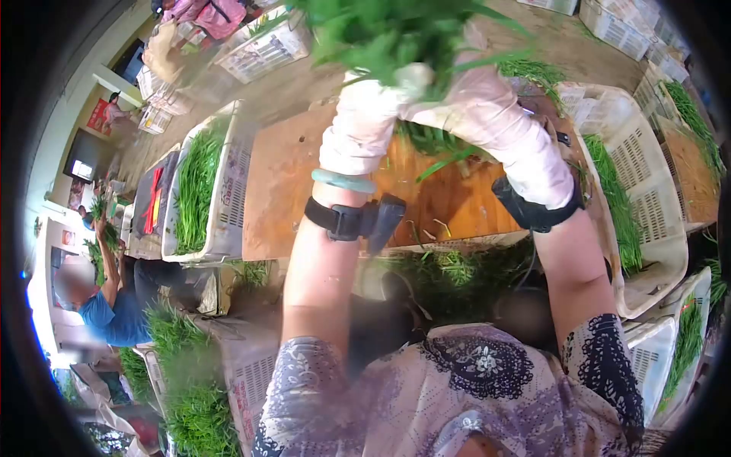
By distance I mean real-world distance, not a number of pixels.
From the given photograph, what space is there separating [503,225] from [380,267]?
0.489 m

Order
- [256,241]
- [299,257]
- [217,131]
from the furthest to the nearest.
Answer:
[217,131] → [256,241] → [299,257]

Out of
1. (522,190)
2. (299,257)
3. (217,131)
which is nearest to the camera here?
(522,190)

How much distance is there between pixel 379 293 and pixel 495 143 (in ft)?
2.203

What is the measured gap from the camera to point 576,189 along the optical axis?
161mm

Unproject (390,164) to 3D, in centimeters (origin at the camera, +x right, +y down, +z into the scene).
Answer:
(2.0, -13.3, 47.6)

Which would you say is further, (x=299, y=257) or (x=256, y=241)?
(x=256, y=241)

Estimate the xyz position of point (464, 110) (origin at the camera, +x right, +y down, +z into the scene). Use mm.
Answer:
(67, -94, 162)

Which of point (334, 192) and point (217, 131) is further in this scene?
point (217, 131)

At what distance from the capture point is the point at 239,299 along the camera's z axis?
913mm

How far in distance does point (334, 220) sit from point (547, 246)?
0.229 meters

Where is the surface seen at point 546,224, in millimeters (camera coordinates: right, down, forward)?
(164, -5, 190)

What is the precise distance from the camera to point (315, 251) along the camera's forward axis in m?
0.235

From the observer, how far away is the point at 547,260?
21.9 centimetres

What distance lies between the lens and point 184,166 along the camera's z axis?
748 mm

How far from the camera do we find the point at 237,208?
77.8cm

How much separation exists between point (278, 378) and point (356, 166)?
0.220m

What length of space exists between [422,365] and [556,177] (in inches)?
9.30

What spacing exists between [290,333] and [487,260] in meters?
0.615

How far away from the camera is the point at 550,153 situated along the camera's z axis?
0.513ft

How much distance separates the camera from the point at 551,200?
0.171 metres

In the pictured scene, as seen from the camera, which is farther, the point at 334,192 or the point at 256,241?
the point at 256,241

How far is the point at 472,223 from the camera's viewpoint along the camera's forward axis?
41.6cm
